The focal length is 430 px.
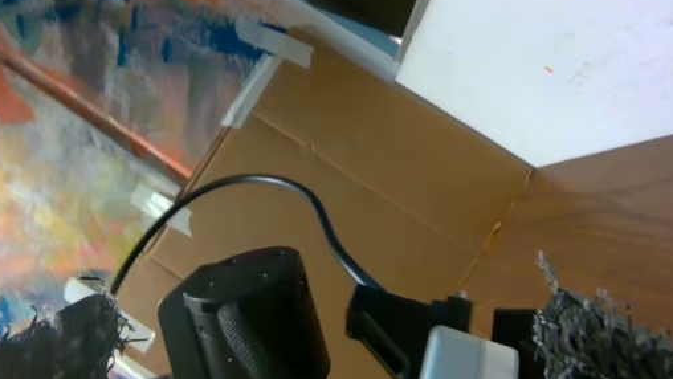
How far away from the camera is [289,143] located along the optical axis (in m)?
0.92

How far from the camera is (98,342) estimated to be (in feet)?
0.29

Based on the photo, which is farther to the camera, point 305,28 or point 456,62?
point 305,28

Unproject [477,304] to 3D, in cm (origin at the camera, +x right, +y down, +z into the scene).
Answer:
(24.8, 20.1, 77.7)

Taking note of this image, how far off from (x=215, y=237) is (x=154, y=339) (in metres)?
0.24

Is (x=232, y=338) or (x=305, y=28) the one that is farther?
(x=305, y=28)

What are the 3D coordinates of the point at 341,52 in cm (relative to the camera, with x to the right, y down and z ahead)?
(1.0, -30.3, 93.9)

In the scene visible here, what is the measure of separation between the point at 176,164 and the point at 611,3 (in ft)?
2.65

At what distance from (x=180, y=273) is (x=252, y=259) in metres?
0.74

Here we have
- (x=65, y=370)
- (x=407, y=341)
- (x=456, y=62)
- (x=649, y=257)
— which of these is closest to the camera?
(x=65, y=370)

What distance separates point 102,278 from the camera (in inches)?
35.81

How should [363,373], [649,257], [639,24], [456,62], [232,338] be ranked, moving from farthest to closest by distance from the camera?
[363,373]
[456,62]
[649,257]
[639,24]
[232,338]

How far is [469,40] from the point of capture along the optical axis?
633mm

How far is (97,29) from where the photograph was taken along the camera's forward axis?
95.1cm

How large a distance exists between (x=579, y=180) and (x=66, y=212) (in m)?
1.01

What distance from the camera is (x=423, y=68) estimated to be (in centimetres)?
81.3

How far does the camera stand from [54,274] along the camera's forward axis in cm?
91.0

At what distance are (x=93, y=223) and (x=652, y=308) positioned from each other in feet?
3.18

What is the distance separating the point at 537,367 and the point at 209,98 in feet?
2.89

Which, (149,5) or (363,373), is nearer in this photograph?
(363,373)

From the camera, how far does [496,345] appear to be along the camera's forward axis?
12.4 centimetres

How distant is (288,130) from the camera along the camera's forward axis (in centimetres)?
92.6

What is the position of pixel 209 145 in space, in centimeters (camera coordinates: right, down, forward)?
(-27.8, -9.8, 92.9)
